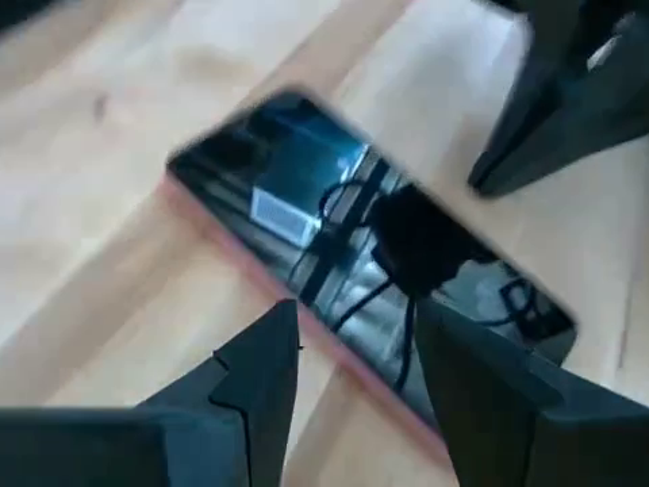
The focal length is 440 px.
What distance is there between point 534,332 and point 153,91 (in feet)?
0.55

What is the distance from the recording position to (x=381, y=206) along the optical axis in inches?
6.34

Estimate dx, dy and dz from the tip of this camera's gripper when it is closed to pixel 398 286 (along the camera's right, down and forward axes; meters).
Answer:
(0.015, -0.006, 0.038)

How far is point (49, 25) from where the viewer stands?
0.588 feet

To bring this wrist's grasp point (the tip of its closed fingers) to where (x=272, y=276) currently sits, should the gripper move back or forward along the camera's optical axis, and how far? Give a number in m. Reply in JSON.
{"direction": "forward", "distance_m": 0.032}

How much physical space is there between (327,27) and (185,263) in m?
0.14

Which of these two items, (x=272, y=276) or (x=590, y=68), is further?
(x=590, y=68)

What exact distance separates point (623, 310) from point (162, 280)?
0.555ft

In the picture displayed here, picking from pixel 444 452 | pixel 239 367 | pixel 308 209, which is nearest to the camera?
pixel 239 367

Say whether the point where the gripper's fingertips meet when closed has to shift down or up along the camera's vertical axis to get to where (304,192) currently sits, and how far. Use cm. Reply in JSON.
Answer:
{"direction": "up", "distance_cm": 3.8}

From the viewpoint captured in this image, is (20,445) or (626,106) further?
(626,106)

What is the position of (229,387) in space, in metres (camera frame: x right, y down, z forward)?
(-0.014, 0.021, 0.063)

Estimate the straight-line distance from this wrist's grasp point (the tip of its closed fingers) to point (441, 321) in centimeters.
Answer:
2.4

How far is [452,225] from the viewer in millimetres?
164

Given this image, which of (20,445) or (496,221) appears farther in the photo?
(496,221)

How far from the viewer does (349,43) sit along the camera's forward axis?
207 millimetres

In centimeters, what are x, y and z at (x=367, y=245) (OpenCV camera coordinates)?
(1.5, 0.1, 15.2)

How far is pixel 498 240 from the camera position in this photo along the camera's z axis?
0.562 feet

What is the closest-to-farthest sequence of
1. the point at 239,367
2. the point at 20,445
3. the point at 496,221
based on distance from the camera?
the point at 20,445
the point at 239,367
the point at 496,221

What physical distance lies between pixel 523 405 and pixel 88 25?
21.0cm

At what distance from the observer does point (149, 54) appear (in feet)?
0.60

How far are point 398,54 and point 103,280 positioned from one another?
164 mm

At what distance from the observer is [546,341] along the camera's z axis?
14.9 centimetres

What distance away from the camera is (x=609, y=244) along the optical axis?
181 millimetres

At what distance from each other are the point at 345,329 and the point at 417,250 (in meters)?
0.04

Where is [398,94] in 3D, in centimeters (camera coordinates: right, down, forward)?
(3.3, -6.7, 19.8)

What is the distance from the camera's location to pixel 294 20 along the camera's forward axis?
0.21 m
